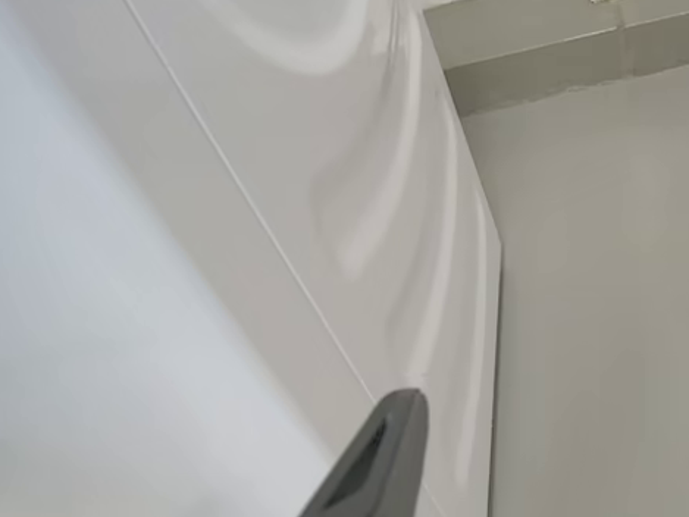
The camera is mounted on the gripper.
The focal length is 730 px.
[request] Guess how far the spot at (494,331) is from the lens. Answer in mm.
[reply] 646 mm
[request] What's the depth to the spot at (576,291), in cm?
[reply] 66.5 cm
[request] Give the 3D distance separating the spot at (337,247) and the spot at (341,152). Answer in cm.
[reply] 5.8 cm
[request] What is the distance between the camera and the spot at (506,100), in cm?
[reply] 99.3 cm
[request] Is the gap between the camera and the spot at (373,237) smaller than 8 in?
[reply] no
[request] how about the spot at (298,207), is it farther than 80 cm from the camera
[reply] no
